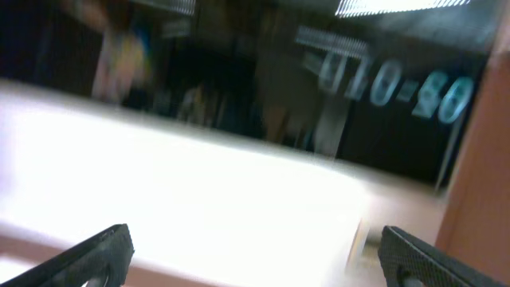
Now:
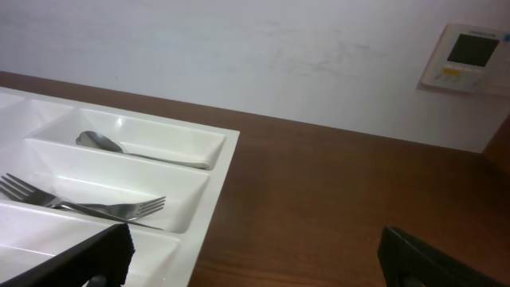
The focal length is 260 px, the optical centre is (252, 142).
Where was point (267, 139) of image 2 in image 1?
out of view
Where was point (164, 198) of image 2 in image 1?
out of view
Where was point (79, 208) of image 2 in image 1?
out of view
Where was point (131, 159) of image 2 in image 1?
out of view
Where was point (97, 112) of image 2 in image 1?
out of view
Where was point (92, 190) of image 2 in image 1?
out of view
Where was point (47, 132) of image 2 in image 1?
out of view
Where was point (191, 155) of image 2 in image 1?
out of view
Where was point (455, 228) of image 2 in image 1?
out of view
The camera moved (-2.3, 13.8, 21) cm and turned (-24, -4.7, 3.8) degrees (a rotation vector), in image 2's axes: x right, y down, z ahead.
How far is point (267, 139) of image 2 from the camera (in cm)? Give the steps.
In image 1: out of view, so can't triangulate
Depth ≈ 52.5 cm
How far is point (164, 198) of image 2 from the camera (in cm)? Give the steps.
In image 1: out of view, so can't triangulate
Depth ≈ 33.1 cm
